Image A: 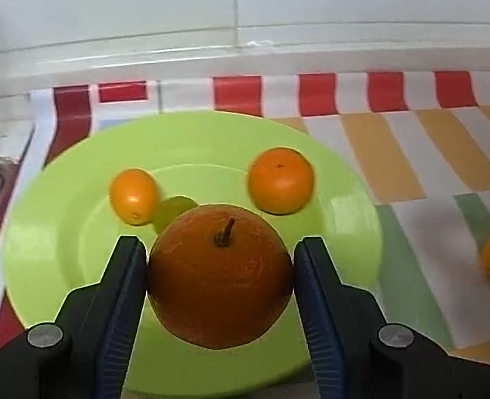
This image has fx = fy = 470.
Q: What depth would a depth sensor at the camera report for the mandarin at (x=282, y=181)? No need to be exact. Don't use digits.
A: twenty-seven centimetres
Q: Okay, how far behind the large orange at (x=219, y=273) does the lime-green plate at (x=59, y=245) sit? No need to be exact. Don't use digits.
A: fourteen centimetres
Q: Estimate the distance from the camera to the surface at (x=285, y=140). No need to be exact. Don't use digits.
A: thirty-two centimetres
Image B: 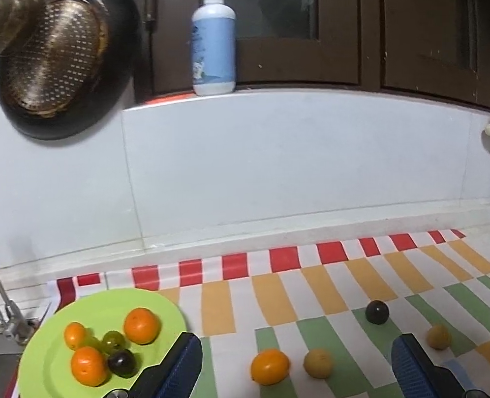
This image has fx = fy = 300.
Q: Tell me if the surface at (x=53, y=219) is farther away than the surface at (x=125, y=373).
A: yes
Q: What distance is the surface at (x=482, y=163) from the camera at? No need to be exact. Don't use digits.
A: forty-eight centimetres
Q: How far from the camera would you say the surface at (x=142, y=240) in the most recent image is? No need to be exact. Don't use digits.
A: forty-three centimetres
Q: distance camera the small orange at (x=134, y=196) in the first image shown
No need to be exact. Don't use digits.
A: twenty-seven centimetres
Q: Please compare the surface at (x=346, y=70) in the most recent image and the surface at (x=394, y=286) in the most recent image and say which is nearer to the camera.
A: the surface at (x=394, y=286) in the most recent image
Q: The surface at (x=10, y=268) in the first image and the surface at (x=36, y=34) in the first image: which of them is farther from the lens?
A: the surface at (x=36, y=34) in the first image
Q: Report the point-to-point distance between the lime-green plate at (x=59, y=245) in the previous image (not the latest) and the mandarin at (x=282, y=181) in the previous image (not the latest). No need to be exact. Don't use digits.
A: fourteen centimetres
